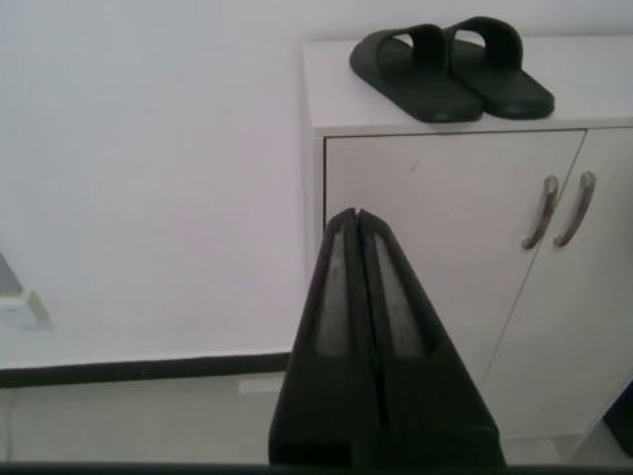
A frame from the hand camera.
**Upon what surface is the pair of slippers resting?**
The top of a white cabinet

**Determine whether the white cabinet at [430, 198] is located at a distance greater than 97 cm from the camera. Return a boolean.**
False

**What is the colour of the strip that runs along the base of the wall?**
The strip along the base of the wall is black.

**Could you estimate how far point [551, 372] is from the camera? Give it in cm. Tell me briefly.**
The camera is 60.9 cm from point [551, 372].

**Order point [289, 166] and point [219, 346] by distance to the camera: which is closest? Tell me briefly.**
Point [289, 166], I think.

**Say how far point [479, 350] is from the white cabinet at [430, 198]. Give it in cm. Tell me briefly.**
About 26.7 cm apart.

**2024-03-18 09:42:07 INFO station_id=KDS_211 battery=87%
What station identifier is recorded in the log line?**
KDS_211

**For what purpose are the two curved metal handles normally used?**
Opening and closing doors

